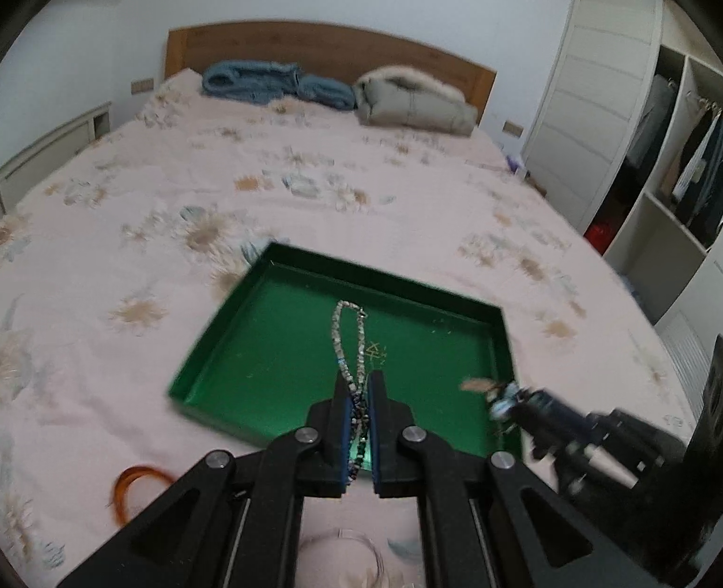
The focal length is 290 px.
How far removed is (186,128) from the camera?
2.427 ft

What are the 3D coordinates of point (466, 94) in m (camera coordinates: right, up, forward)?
(0.617, 1.183, 1.331)

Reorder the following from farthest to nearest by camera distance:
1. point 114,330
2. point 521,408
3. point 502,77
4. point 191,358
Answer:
point 502,77, point 114,330, point 191,358, point 521,408

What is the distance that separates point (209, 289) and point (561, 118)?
6.947ft

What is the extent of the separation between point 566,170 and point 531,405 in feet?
6.21

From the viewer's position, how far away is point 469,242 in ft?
1.62

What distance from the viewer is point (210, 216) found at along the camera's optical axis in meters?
0.40

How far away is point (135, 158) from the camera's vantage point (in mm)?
543

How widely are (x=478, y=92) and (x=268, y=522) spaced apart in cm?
192.4

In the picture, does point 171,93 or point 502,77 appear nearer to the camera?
point 171,93

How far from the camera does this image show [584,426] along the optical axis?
110mm

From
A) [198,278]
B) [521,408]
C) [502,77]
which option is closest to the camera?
[521,408]

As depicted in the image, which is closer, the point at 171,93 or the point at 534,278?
the point at 534,278

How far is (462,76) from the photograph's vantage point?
125.0 centimetres

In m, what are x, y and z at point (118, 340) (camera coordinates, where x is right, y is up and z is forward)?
(-0.255, -0.047, 0.221)

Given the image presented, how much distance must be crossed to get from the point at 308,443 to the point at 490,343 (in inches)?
12.36

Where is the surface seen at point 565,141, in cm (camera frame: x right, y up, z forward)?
(129.5, 98.4, 131.0)

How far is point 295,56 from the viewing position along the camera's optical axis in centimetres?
107.9

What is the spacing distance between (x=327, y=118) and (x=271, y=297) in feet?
3.24

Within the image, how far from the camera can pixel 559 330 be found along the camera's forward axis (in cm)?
37.3

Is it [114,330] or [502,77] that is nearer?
[114,330]

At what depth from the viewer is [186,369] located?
0.20 metres

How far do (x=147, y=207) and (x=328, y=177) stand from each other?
0.37 meters
